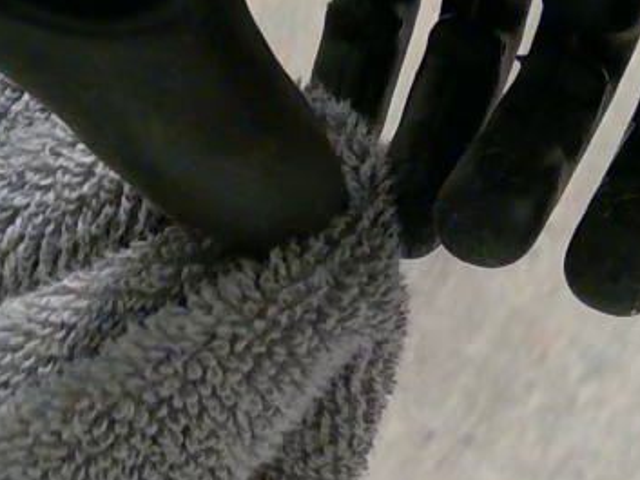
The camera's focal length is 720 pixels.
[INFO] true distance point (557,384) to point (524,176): 0.568 meters
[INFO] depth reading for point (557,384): 0.627 meters
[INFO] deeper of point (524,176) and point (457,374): point (457,374)
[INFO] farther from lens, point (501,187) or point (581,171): point (581,171)
